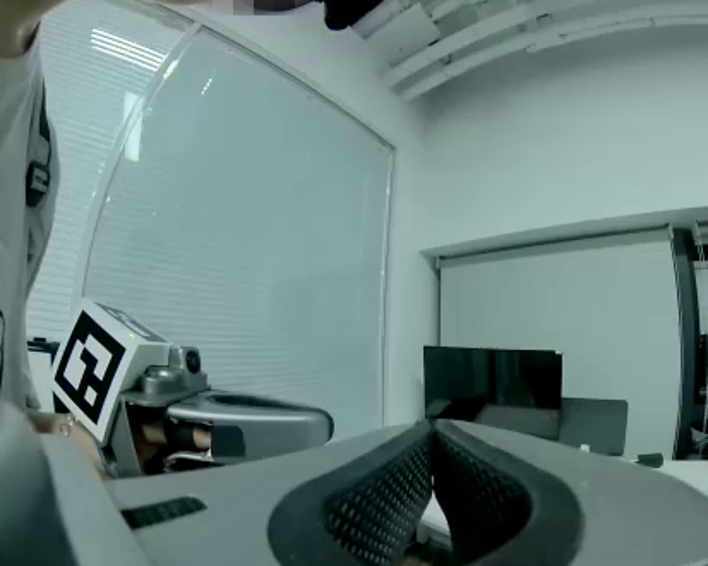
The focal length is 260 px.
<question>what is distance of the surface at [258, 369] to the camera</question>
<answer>I'd say 1042 mm.</answer>
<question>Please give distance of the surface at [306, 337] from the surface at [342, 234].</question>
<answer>They're about 536 mm apart.</answer>
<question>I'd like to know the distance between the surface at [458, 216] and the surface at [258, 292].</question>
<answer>Around 1173 mm.</answer>
